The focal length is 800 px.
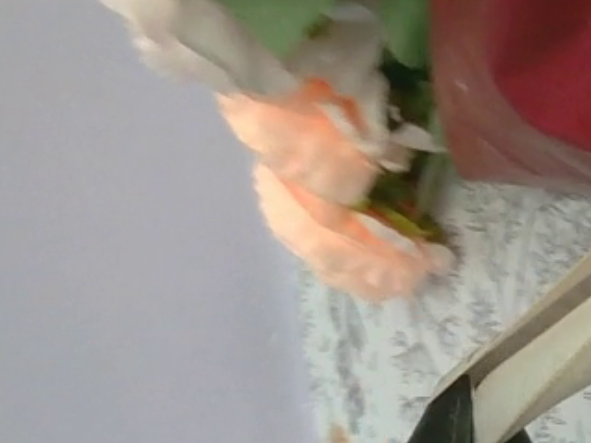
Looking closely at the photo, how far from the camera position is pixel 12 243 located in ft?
1.349

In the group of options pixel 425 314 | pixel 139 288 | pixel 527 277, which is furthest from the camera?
pixel 139 288

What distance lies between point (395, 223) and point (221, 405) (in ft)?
0.716

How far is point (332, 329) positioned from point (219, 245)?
0.088m

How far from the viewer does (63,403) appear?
418 millimetres

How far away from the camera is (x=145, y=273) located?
43.1 centimetres

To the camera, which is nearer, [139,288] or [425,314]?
[425,314]

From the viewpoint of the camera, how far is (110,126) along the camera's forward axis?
42.5 cm

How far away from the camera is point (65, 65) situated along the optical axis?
0.419 m

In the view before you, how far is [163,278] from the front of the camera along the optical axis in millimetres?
434

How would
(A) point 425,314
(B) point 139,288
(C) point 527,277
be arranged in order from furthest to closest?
(B) point 139,288 > (A) point 425,314 > (C) point 527,277

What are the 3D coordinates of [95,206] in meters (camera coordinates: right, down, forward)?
(-0.093, -0.006, 0.423)

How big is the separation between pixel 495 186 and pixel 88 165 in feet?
0.780

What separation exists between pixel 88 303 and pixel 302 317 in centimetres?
10.3

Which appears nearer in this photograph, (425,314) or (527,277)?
(527,277)

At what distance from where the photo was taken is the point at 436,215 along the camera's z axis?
281 millimetres

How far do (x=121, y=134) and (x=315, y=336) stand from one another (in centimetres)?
13.7

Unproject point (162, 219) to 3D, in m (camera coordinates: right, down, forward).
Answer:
(-0.064, 0.000, 0.433)

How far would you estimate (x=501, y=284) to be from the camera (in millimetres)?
249

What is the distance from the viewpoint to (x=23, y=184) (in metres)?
0.413

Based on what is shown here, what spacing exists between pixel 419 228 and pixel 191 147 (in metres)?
0.194

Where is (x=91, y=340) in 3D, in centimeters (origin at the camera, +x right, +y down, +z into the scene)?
(-9.7, 6.0, 42.2)
